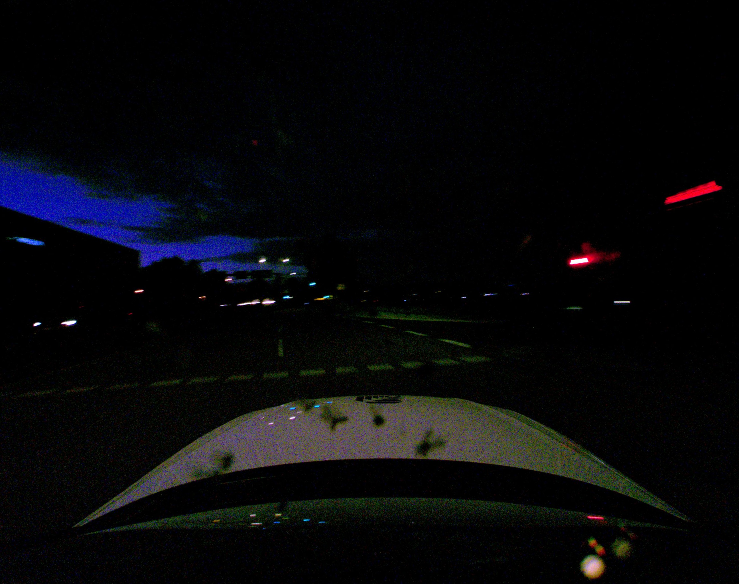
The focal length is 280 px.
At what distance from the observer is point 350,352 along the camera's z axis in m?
7.58

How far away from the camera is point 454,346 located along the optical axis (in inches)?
300

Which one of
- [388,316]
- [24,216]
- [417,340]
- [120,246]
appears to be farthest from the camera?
[120,246]

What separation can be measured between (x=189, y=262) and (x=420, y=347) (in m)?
76.1

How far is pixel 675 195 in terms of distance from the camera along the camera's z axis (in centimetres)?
418

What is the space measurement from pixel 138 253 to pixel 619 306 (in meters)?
91.7

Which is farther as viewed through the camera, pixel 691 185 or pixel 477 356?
pixel 477 356

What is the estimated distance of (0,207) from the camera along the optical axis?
37617 mm

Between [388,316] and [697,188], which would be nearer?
[697,188]

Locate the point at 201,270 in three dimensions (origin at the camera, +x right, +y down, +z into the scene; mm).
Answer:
(-42649, -4837, 67985)

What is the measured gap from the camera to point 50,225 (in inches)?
1781

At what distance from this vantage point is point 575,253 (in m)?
12.4

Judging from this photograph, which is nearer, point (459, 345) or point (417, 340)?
point (459, 345)

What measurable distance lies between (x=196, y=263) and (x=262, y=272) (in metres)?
25.1

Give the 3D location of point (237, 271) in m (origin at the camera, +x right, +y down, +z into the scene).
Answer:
(-27.47, -3.79, 55.58)

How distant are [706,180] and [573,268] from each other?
912 centimetres

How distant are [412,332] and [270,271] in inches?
2026

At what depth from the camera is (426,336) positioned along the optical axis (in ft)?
32.0

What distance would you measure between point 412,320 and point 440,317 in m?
1.60

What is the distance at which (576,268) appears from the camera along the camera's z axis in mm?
12200

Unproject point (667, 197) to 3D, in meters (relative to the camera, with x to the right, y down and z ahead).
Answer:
(4.34, -1.35, 4.10)

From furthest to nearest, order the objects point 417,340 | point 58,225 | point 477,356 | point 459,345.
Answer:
point 58,225 → point 417,340 → point 459,345 → point 477,356

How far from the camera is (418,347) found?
7.67 m
